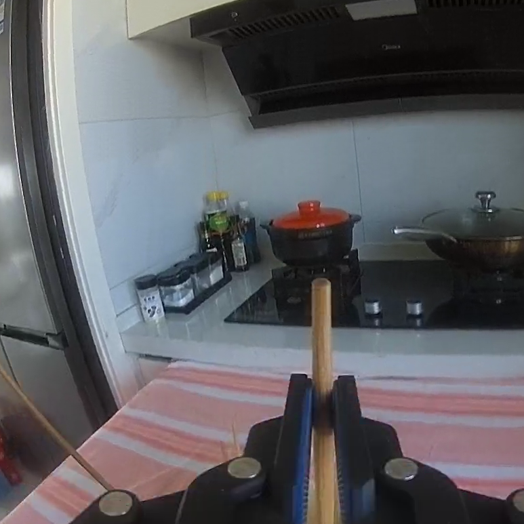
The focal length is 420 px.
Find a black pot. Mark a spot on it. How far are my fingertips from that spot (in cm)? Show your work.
Where the fingertips would meet: pixel (323, 389), depth ≈ 12.9 cm
Black pot: pixel (328, 245), depth ≈ 97.9 cm
Ahead = object depth - fingertip depth = 97.9 - 12.9 = 85.0 cm
Right of the fingertips ≈ 2.0 cm
Down from the fingertips ≈ -10.6 cm
Straight-line distance = √(ahead² + right² + down²) = √(85.0² + 2.0² + (-10.6)²) = 85.7 cm
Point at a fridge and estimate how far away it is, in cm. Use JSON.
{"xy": [19, 260], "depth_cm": 88.9}
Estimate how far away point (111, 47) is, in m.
0.823
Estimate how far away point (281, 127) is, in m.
1.232
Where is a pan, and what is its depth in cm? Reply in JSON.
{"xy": [487, 238], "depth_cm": 77.5}
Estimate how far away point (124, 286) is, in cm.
92.8
